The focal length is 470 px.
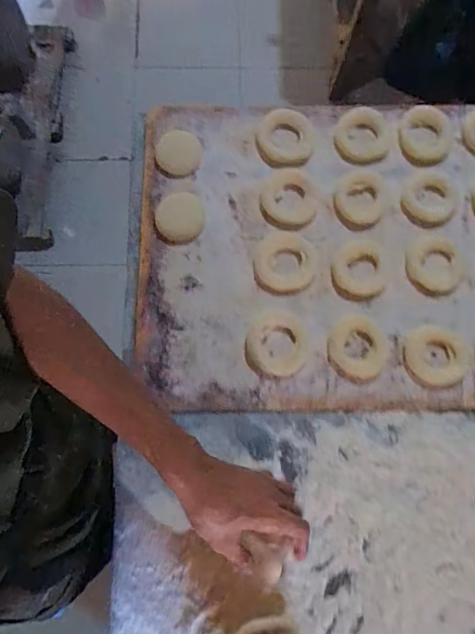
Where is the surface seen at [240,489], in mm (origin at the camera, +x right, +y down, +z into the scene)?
(3, 156, 424)

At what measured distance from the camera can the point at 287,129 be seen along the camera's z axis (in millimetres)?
650

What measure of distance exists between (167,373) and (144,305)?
93 mm

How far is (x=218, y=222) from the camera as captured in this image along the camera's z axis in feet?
2.030

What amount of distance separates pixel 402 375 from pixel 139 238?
0.377 metres

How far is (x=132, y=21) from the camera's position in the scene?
6.958 feet

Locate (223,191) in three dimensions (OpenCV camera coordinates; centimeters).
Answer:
(-1.9, -16.9, 63.1)

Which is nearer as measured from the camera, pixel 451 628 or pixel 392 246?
pixel 451 628

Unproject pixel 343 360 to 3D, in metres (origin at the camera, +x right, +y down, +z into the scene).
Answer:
(0.129, 0.053, 0.569)

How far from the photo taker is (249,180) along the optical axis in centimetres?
63.7

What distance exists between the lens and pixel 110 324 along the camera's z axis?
59.3 cm

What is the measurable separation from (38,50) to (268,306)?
5.990 ft

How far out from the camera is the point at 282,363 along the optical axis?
0.569 m

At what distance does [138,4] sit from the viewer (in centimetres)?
209.3

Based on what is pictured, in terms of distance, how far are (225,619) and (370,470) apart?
225 mm

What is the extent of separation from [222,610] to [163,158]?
56.0cm

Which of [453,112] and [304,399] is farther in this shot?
[453,112]

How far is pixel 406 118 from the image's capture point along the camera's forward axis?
64.7cm

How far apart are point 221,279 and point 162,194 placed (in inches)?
5.71

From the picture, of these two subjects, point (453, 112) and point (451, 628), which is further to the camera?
point (453, 112)

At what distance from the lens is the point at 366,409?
22.09 inches
